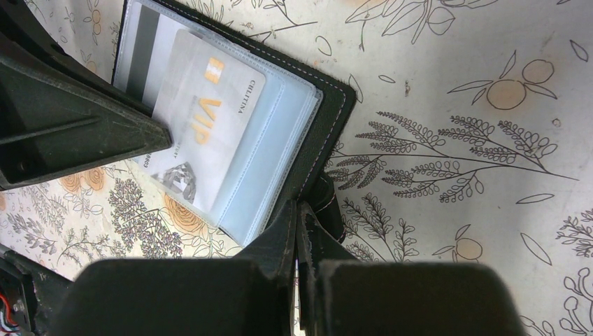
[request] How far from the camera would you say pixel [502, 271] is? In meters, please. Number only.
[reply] 0.12
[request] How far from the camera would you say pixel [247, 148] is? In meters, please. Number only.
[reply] 0.15
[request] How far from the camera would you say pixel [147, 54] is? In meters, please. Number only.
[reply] 0.17
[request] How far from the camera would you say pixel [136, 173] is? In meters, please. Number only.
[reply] 0.22
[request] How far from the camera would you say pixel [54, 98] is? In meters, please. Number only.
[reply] 0.15
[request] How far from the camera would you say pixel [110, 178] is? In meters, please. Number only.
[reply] 0.24
